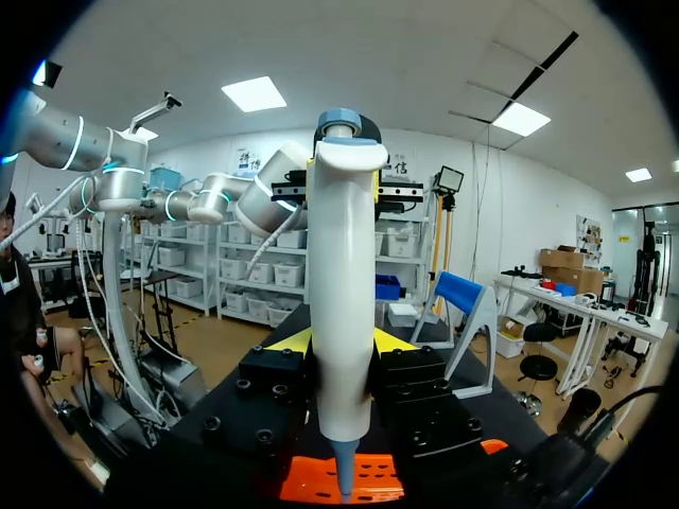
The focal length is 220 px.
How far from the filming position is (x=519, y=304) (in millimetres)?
2484

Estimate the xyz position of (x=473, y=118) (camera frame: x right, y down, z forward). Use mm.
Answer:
(1525, -1527, 1981)

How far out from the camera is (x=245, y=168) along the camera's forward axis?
285.9cm

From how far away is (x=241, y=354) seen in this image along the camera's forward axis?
5.641ft

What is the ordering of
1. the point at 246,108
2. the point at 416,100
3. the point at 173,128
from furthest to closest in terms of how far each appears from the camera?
1. the point at 173,128
2. the point at 246,108
3. the point at 416,100

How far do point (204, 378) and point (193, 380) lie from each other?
0.480 m

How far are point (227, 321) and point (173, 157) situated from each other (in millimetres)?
3184

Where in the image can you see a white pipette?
(342, 266)

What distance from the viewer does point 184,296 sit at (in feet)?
8.217

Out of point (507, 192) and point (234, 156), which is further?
point (234, 156)

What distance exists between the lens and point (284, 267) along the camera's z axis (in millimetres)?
2319

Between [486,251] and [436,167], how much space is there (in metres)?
1.317

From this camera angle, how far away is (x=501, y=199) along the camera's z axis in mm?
2540

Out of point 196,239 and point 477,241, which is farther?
point 477,241

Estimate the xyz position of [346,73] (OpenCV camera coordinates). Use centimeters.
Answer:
(2.2, -162.1, 162.0)

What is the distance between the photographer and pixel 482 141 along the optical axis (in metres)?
2.474

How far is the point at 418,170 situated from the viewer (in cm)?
264.5

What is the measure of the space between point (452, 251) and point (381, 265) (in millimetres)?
942
